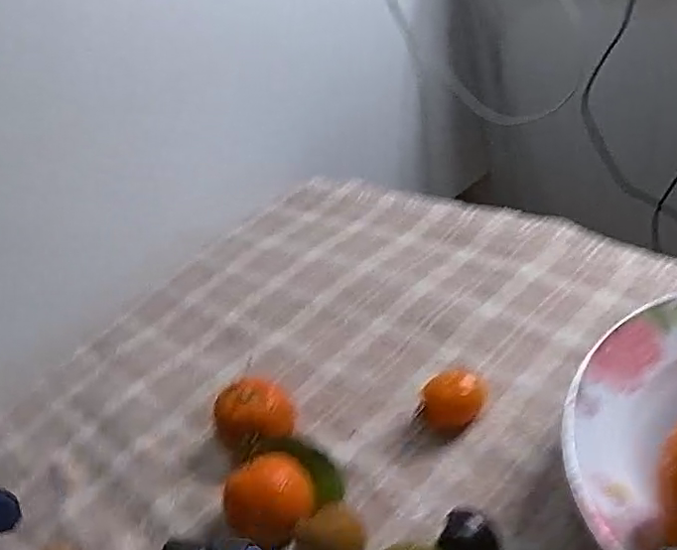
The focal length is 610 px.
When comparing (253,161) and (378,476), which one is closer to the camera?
(378,476)

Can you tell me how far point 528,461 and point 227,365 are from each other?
0.598 feet

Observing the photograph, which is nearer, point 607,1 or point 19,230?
point 19,230

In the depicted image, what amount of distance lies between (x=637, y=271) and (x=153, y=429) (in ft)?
0.940

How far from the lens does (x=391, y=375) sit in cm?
30.4

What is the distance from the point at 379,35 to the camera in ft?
1.948

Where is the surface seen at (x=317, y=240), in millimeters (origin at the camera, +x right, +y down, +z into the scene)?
(-16, -25, 444)

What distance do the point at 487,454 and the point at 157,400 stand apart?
0.193 m

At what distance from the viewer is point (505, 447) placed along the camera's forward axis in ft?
0.802

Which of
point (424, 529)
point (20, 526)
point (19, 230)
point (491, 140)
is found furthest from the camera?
point (491, 140)

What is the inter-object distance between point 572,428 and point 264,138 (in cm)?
41.1

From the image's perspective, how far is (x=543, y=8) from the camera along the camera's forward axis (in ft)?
1.898

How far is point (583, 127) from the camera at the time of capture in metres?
0.612

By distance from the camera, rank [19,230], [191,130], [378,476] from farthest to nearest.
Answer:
[191,130] > [19,230] > [378,476]

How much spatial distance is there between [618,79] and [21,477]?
60.5 cm

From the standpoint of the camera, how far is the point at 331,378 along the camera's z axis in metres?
0.314

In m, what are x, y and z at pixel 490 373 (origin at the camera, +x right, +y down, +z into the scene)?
(0.073, 0.047, 0.285)

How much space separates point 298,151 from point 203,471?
355 mm

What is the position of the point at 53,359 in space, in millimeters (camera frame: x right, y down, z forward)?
(-227, 56, 443)

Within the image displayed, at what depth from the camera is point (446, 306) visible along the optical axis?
33.9 cm

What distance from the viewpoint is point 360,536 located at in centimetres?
21.2

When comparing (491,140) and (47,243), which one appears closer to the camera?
(47,243)

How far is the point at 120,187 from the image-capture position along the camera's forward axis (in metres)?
0.458
